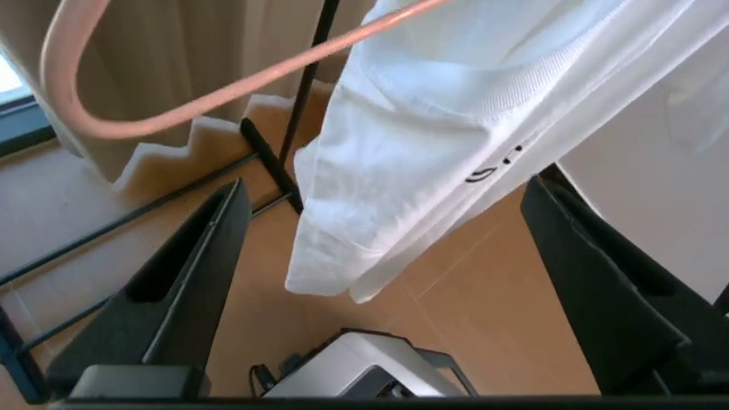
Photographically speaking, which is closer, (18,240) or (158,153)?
(18,240)

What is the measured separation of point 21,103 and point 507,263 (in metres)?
1.54

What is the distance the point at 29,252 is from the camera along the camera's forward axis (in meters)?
0.89

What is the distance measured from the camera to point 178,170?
1.08m

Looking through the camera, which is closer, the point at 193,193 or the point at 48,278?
the point at 48,278

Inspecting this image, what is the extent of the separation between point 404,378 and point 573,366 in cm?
81.6

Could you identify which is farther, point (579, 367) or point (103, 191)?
point (579, 367)

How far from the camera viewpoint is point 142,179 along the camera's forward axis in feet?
3.42

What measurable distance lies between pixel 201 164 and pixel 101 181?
0.841 feet

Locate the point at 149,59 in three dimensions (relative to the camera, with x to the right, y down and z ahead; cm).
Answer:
(-42.1, -29.3, 74.5)

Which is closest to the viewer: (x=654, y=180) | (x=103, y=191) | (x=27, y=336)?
(x=27, y=336)

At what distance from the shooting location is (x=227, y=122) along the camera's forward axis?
118.5 cm

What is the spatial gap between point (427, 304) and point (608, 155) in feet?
2.84

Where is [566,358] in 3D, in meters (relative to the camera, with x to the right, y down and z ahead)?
(0.724, 0.533, 1.280)

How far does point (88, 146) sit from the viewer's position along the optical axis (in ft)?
2.66

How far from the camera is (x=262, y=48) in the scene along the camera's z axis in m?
0.92

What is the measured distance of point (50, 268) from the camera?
892 mm

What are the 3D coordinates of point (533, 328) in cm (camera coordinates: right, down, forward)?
(60.8, 42.9, 128.3)

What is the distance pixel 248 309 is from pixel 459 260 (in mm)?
713

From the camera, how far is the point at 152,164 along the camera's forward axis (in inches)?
41.94

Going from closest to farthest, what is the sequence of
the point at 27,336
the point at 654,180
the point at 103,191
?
the point at 27,336
the point at 103,191
the point at 654,180

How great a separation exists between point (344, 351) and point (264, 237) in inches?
17.37

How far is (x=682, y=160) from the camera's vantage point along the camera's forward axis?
117.3 centimetres
